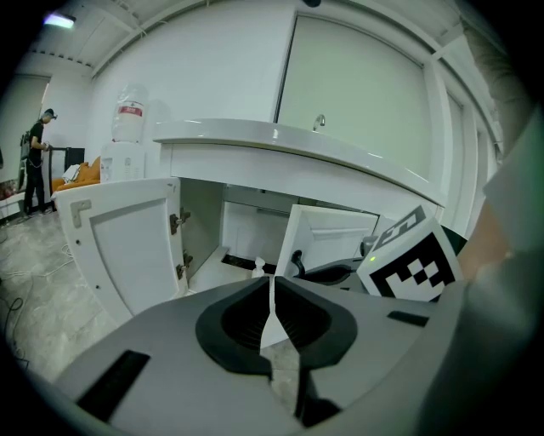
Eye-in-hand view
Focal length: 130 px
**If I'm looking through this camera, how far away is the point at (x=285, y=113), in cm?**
It's about 79 cm away.

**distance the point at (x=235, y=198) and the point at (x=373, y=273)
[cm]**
Estimated: 83 cm.

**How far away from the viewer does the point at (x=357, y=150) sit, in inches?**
About 10 in from the camera.

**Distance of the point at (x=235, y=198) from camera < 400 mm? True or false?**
False

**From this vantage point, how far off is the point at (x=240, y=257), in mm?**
That's 978 mm.

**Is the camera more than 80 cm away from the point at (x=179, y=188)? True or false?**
False

